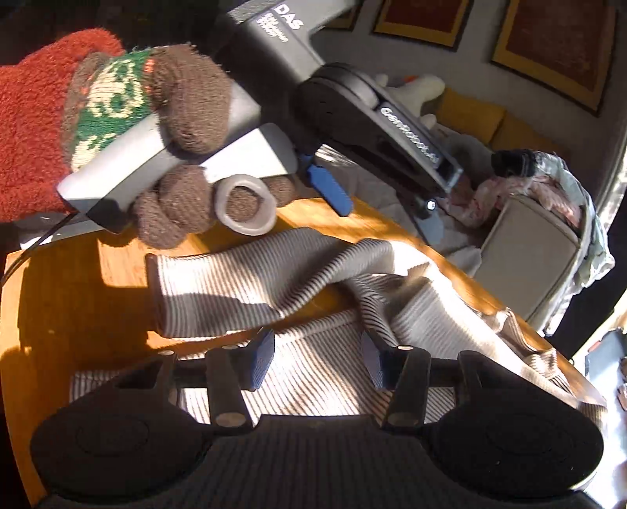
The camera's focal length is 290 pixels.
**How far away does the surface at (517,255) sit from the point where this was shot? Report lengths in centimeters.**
about 63 cm

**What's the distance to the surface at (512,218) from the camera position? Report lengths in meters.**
about 0.63 m

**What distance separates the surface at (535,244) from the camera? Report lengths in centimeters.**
about 59 cm

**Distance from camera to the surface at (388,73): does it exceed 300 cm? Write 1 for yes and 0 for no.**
0

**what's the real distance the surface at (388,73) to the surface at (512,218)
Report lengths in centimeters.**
about 149 cm

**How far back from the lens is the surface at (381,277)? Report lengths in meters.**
about 0.28 m

